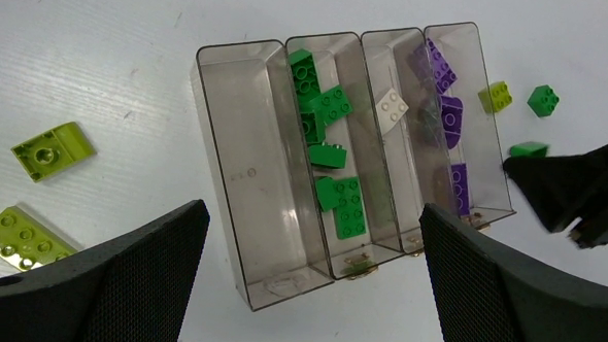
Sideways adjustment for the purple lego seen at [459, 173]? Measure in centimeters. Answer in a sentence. Compared with the fingertips, the purple lego seen at [459, 173] sits off to the side by 16.0 cm right.
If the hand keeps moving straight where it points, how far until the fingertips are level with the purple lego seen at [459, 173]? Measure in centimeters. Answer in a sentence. The approach-axis offset between the TCP and the purple lego seen at [459, 173] is 21.8 cm.
